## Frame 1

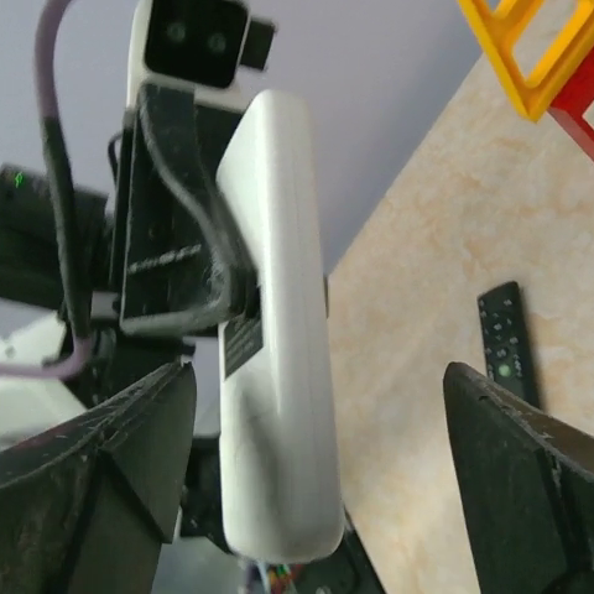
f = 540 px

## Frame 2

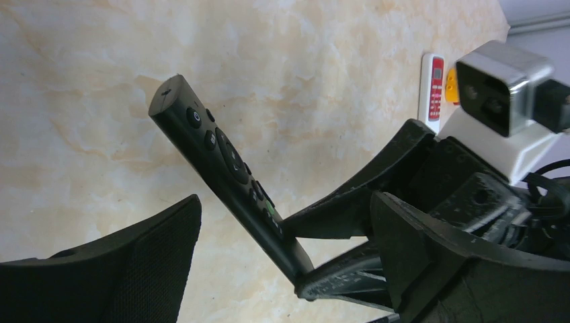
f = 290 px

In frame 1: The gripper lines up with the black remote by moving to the right.
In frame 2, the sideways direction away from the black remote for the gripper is right.
